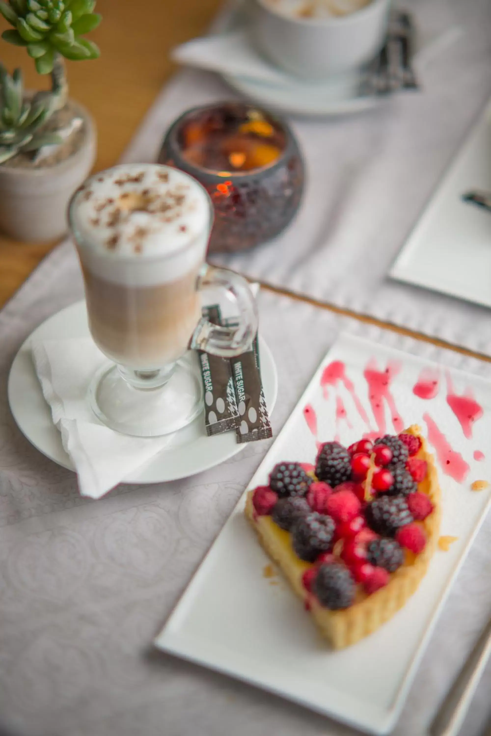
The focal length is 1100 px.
<question>need width of the fruit tart slice</question>
<answer>About 11.1 centimetres, judging by the image.</answer>
<question>Find the true width of the white cup saucer at (167,460).</question>
<answer>13.5 centimetres</answer>
<question>Which is farther from the spot the photo was taken from, the white cup saucer at (167,460) or the glass tealight holder?</question>
<answer>the glass tealight holder</answer>
<question>Please estimate the real-world length of the tall glass latte mug, taking its longest visible dimension.</question>
<answer>13.9 centimetres, roughly.</answer>
<question>How long is the glass tealight holder please?</question>
<answer>9.6 centimetres or so.</answer>
